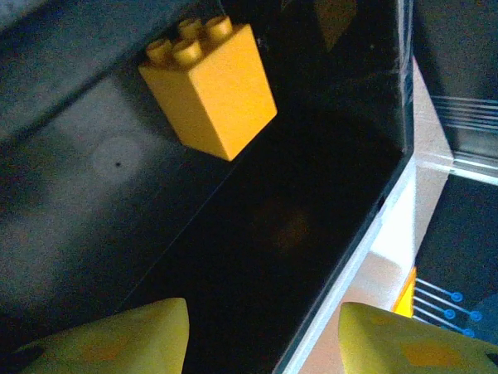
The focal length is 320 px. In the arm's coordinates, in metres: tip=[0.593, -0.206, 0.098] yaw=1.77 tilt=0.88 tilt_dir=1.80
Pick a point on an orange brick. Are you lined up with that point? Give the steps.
Orange brick: pixel (209, 87)
Where the gripper would land if lowered straight down: (128, 230)
Error right in the picture ~ 0.023 m
Error up in the picture ~ 0.058 m
Picture right, in the arm's axes = (cos(yaw), sin(yaw)) = (cos(1.77), sin(1.77)) = (-0.198, 0.980)
Picture up, in the arm's axes = (-sin(yaw), cos(yaw)) = (-0.980, -0.198)
Move = error right * picture right + error up * picture up = 0.023 * (-0.198, 0.980) + 0.058 * (-0.980, -0.198) = (-0.061, 0.011) m
New position = tip + move = (0.593, -0.206) + (-0.061, 0.011) = (0.532, -0.195) m
Distance to move = sqrt((-0.061)**2 + 0.011**2) = 0.062 m
Lined up (within 0.02 m)? 0.062 >= 0.02, so no
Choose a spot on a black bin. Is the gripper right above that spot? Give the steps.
Black bin: pixel (267, 224)
Where the gripper would land if lowered straight down: (128, 230)
Error right in the picture ~ 0.046 m
Error up in the picture ~ -0.004 m
Picture right, in the arm's axes = (cos(yaw), sin(yaw)) = (cos(1.77), sin(1.77)) = (-0.198, 0.980)
Picture up, in the arm's axes = (-sin(yaw), cos(yaw)) = (-0.980, -0.198)
Move = error right * picture right + error up * picture up = 0.046 * (-0.198, 0.980) + (-0.004) * (-0.980, -0.198) = (-0.005, 0.046) m
New position = tip + move = (0.593, -0.206) + (-0.005, 0.046) = (0.588, -0.160) m
Distance to move = sqrt((-0.005)**2 + 0.046**2) = 0.046 m
Lined up (within 0.02 m)? 0.046 >= 0.02, so no
